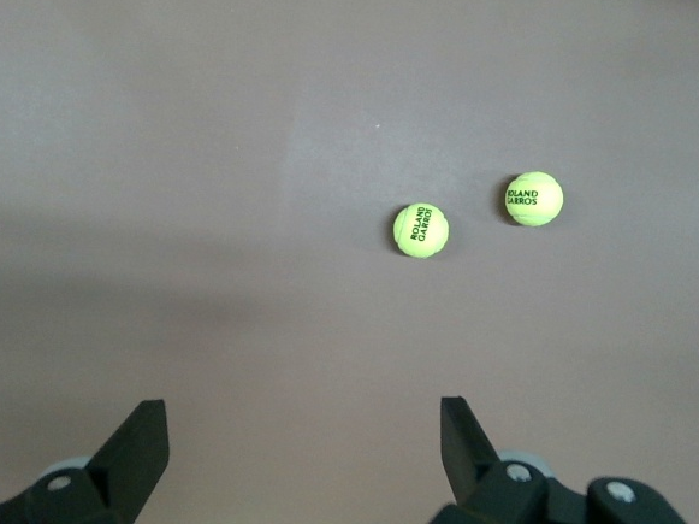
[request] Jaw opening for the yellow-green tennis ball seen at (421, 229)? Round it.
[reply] 7 centimetres
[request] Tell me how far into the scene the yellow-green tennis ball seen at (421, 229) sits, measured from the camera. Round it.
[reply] 56 centimetres
